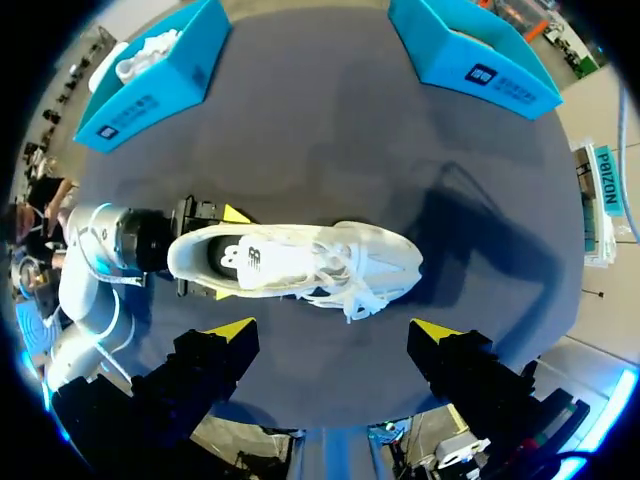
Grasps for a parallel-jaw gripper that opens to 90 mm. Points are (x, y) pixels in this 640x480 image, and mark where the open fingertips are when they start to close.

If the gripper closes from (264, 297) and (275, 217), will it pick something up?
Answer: Yes

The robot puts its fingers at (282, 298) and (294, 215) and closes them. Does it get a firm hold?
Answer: Yes

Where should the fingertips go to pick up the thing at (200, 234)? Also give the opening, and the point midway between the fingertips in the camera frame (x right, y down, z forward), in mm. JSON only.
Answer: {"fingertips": [[283, 298], [289, 215]], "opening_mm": 88, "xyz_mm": [-50, 12, 215]}

